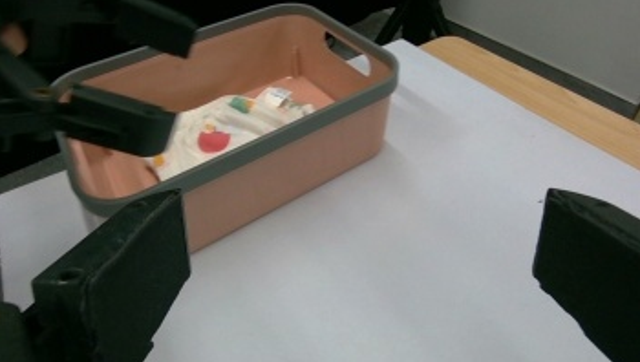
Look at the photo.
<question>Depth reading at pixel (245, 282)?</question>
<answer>It's about 30.2 cm away.</answer>
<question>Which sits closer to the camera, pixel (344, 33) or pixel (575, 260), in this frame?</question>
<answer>pixel (575, 260)</answer>
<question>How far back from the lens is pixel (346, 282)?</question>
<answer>29.5 cm.</answer>
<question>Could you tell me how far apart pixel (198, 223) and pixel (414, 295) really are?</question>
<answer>Approximately 16.7 cm.</answer>
